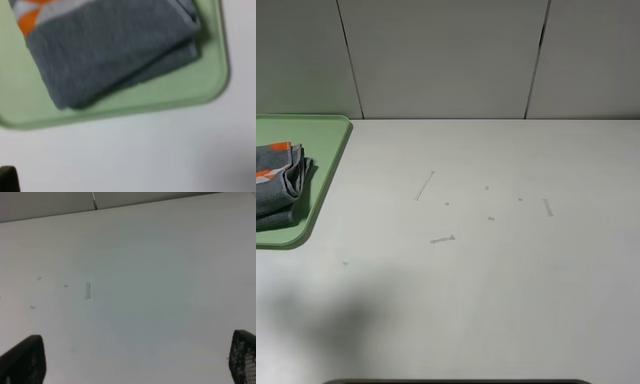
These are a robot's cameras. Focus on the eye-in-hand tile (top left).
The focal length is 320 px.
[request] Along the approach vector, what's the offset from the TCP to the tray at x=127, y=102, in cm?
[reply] About 22.8cm, forward only.
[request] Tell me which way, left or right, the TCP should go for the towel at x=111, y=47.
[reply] left
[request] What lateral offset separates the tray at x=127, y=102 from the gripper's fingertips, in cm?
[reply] Maybe 1.6cm to the left.
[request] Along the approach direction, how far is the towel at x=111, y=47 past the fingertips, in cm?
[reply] Roughly 20.8cm ahead of the tips.
